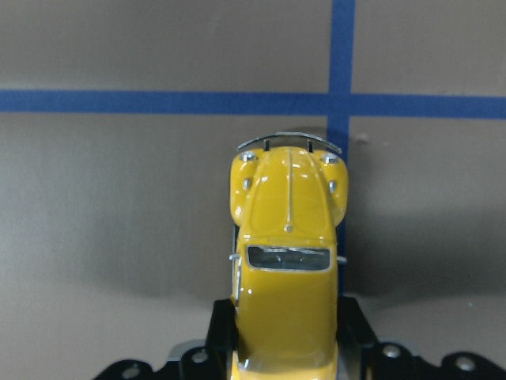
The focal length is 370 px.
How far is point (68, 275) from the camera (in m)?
0.17
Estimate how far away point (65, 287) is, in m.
0.17
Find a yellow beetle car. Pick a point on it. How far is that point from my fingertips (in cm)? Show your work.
Where the fingertips would meet: pixel (283, 323), depth: about 16.0 cm
Yellow beetle car: pixel (288, 189), depth: about 13.7 cm
Forward = object depth - fingertip depth = 13.7 - 16.0 = -2.3 cm
Right of the fingertips: about 0.0 cm
Down from the fingertips: about -5.8 cm
Total distance = sqrt(forward^2 + right^2 + down^2) = sqrt((-2.3)^2 + 0.0^2 + (-5.8)^2) = 6.2 cm
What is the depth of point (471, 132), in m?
0.16
